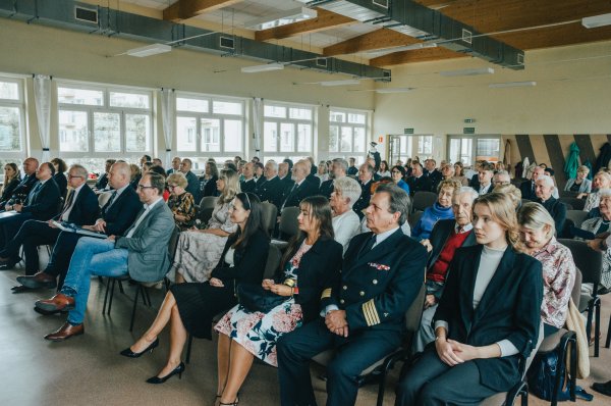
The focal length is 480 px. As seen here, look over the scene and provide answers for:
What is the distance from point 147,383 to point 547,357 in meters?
2.53

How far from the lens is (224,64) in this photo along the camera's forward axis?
43.8 feet

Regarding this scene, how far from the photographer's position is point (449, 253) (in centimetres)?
332

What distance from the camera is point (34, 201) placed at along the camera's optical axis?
5996 mm

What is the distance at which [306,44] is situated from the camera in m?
14.6

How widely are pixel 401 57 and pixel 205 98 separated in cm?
692

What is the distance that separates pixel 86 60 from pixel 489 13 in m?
9.26

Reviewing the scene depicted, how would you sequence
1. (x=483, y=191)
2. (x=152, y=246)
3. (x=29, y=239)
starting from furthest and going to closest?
(x=483, y=191)
(x=29, y=239)
(x=152, y=246)

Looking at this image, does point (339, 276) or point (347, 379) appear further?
point (339, 276)

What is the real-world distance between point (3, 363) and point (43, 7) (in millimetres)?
7233

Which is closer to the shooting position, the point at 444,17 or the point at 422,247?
the point at 422,247

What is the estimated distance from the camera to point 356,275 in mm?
2666

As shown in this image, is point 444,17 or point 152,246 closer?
point 152,246

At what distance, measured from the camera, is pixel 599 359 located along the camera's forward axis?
357cm

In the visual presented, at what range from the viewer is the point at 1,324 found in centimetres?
411

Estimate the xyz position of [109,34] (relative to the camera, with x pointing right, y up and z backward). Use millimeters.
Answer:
(-3844, 3305, -9445)

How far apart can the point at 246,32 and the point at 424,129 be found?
272 inches

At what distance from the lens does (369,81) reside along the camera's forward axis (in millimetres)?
17328

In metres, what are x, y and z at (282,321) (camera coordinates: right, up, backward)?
(-0.14, -0.71, -2.87)

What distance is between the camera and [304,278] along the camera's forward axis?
9.44ft

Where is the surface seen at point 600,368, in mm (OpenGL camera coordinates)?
(2092, -1174, -3418)

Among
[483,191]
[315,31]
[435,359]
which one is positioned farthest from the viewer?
[315,31]

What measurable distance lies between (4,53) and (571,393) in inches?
431
